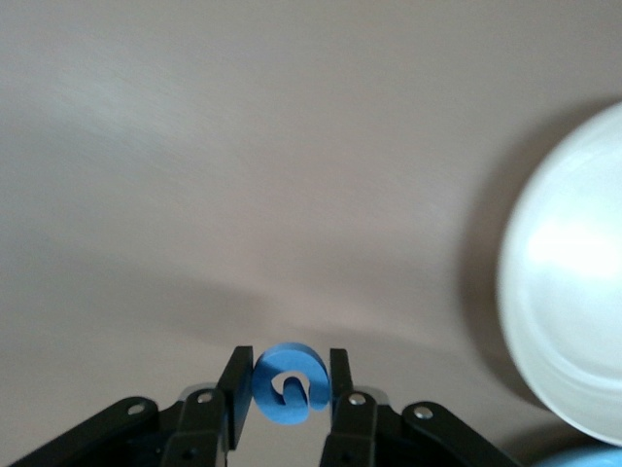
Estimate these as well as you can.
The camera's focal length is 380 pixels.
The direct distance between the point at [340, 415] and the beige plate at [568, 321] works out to 7.3 inches.
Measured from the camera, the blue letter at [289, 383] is 5.9 inches away.
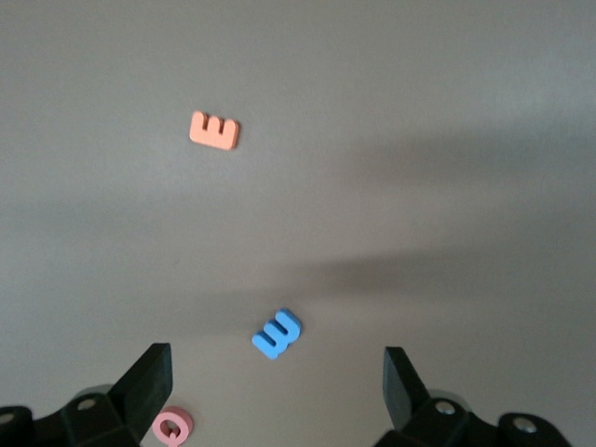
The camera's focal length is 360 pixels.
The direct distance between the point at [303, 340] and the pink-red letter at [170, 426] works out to 5.8 inches.
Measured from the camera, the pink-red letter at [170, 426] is 12.3 inches away.
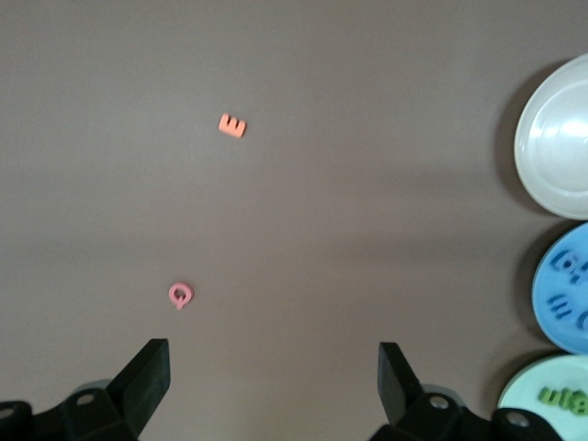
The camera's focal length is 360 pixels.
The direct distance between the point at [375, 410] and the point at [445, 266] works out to 9.8 inches.
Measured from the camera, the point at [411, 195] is 18.8 inches away.
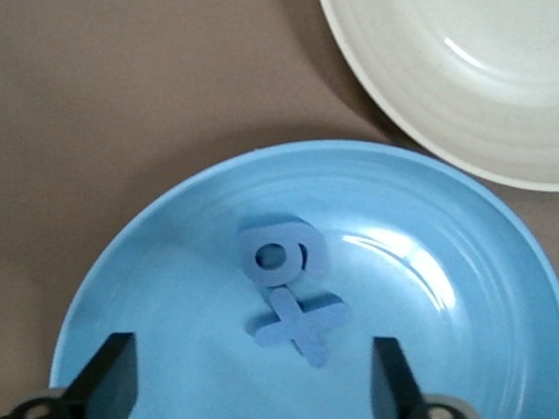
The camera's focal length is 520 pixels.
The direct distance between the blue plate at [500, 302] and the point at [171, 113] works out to 5.8 inches.
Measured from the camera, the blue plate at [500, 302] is 8.2 inches away.
